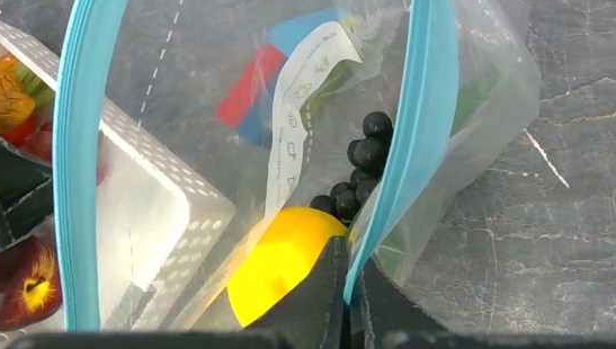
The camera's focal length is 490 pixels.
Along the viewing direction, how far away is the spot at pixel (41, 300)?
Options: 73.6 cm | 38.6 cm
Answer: 38.6 cm
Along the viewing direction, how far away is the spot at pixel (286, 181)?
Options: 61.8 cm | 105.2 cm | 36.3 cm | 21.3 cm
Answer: 36.3 cm
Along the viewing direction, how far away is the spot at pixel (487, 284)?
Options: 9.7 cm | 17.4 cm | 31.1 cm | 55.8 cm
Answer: 31.1 cm
